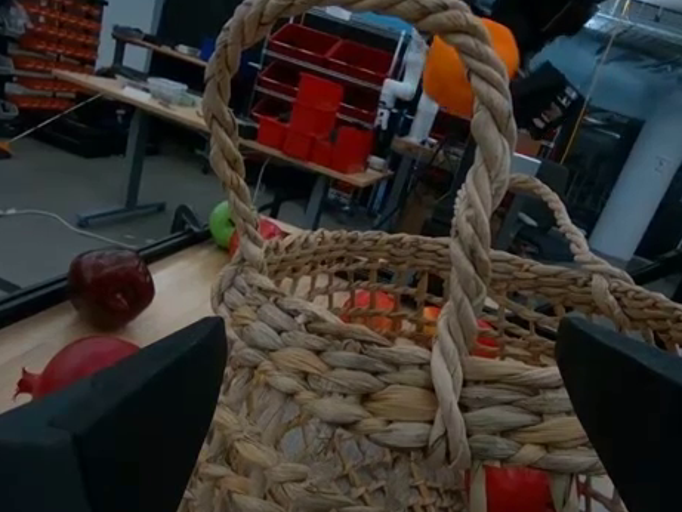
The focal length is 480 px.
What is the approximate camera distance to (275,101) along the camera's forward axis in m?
4.814

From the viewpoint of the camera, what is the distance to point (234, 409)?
0.169 meters

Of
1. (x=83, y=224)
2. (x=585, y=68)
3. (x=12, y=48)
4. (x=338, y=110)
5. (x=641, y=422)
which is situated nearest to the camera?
(x=641, y=422)

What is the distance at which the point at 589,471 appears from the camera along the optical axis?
0.124 m

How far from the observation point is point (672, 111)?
478.3cm

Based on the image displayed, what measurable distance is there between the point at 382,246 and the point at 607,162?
548.7 centimetres

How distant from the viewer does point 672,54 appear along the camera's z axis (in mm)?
4679

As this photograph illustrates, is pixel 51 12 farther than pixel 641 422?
Yes

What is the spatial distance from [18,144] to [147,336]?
441.5 cm

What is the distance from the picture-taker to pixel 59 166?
12.458 feet

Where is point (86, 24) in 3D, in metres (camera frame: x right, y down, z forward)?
(-2.509, -2.285, 4.774)

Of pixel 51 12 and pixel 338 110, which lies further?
pixel 51 12

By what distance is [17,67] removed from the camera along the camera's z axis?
4.164 meters

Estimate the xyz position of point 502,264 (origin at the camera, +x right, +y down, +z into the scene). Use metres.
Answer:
(0.117, 0.006, 0.345)

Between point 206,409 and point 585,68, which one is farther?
point 585,68

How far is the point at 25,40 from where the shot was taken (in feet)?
13.747

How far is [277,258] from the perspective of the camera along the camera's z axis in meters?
0.289

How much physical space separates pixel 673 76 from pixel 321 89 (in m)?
4.461

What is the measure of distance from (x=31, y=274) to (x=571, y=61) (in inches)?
198.41

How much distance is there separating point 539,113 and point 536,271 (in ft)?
0.599

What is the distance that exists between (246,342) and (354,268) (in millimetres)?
181

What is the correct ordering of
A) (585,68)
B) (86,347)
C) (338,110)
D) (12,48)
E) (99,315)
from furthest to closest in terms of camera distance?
1. (585,68)
2. (12,48)
3. (338,110)
4. (99,315)
5. (86,347)

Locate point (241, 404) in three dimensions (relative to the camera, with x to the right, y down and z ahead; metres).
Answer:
(-0.034, 0.052, 0.167)
